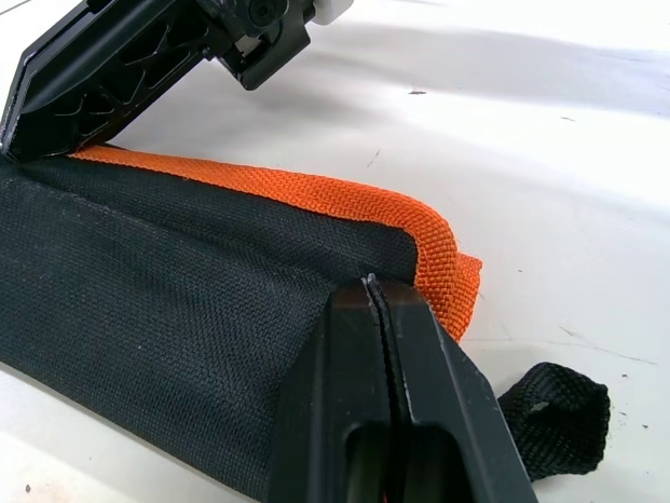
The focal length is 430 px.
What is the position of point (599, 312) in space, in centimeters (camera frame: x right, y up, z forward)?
(6.8, -1.6, 11.0)

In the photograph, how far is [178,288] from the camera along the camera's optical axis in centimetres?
10.1

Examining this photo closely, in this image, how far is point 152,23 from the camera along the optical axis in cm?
11.7

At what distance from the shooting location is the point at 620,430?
9.0 cm

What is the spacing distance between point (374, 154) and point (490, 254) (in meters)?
0.06

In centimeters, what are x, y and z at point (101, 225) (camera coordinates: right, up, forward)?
(-6.2, 0.7, 11.3)

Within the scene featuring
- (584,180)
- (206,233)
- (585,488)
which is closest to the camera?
(585,488)

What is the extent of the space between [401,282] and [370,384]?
4.0 centimetres

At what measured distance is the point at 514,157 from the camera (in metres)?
0.15

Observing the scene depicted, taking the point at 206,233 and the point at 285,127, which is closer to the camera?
the point at 206,233

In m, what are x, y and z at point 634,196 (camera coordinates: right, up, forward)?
(0.098, 0.018, 0.138)

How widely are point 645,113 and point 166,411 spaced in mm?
200

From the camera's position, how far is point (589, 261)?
0.12 m

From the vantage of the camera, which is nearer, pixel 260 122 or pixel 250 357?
pixel 250 357

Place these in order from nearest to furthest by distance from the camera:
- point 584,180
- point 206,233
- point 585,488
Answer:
point 585,488, point 206,233, point 584,180

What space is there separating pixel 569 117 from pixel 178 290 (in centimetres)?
15.9

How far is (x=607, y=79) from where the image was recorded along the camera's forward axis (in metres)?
0.18

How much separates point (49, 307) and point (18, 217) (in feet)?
0.11

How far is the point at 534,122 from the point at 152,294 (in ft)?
0.49

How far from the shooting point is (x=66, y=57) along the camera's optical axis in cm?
11.6

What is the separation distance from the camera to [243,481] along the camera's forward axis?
0.08 m

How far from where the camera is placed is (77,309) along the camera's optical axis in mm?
101

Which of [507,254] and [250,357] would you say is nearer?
[250,357]
